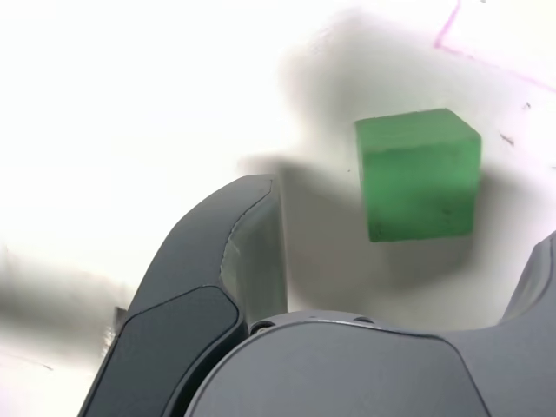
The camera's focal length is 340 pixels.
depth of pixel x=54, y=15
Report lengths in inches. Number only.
5.9
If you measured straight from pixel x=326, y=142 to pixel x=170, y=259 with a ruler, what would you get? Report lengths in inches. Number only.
4.0
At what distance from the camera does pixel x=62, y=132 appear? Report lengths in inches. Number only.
7.0
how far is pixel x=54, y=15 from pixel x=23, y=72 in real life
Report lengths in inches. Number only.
1.4
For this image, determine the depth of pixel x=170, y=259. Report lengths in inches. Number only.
3.3
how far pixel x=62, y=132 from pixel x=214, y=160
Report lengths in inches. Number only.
3.2
